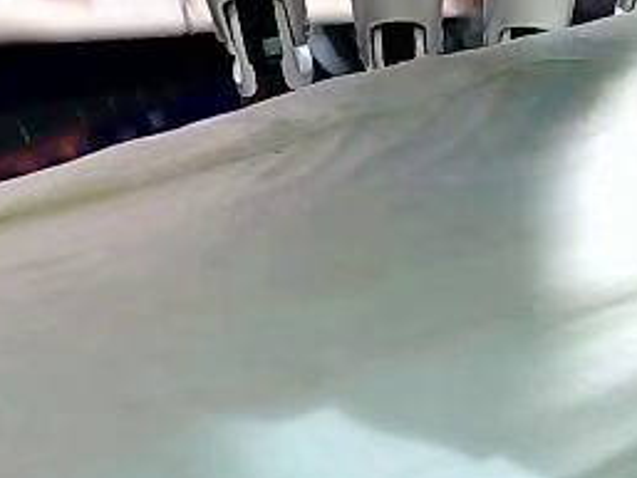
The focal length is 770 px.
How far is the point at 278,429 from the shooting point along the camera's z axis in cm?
11.5

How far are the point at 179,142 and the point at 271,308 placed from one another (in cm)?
3.1

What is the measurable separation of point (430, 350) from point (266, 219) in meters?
0.033

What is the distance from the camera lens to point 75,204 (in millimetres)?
128

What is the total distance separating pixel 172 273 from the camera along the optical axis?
0.406 ft

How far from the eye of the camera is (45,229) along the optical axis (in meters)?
0.128

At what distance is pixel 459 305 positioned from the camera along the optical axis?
11.9 cm

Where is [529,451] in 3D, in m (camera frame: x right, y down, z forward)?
(0.031, 0.032, 0.111)

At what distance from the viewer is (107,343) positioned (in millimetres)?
121

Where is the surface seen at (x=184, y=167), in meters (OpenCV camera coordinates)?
(-0.020, -0.011, 0.128)

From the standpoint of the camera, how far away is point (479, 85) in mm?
128

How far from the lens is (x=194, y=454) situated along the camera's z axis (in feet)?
0.376

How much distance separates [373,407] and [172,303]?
0.034 m

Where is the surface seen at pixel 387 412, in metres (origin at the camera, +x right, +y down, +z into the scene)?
(0.010, 0.026, 0.116)

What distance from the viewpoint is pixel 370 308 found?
0.395 feet

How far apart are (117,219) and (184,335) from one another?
0.021m
